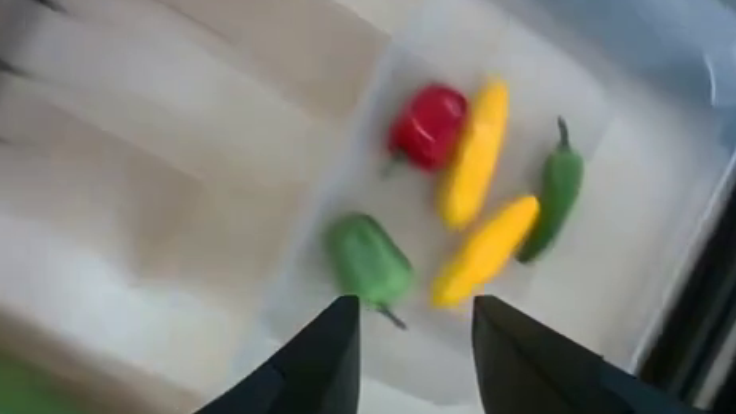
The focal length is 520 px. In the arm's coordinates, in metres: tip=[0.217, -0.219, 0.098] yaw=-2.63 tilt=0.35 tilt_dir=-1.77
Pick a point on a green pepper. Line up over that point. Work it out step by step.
Green pepper: pixel (370, 261)
Where the gripper would land: (354, 262)
Gap right in the picture ≈ 0.006 m
Gap up in the picture ≈ 0.000 m
Picture right, in the arm's axes = (cos(yaw), sin(yaw)) = (cos(-2.63), sin(-2.63)) = (-0.872, -0.490)
Picture up, in the arm's axes = (-sin(yaw), cos(yaw)) = (0.490, -0.872)
Move = gap right * picture right + gap up * picture up = 0.006 * (-0.872, -0.490) + 0.000 * (0.490, -0.872) = (-0.005, -0.003) m
Goal = tip + move = (0.217, -0.219) + (-0.005, -0.003) = (0.212, -0.222) m
Distance to move = sqrt((-0.005)^2 + (-0.003)^2) = 0.006 m
Lined up before moving (within 0.02 m)? 0.006 < 0.02, so yes
